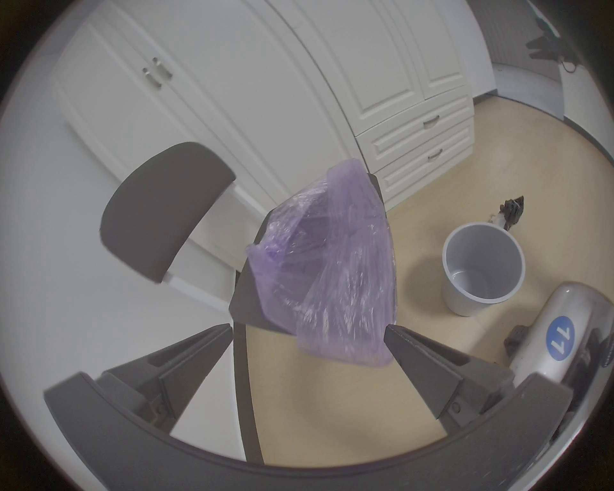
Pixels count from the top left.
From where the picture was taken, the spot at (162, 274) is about 276 mm away.
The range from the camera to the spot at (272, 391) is 587 mm.
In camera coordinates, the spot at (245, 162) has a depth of 521 mm.
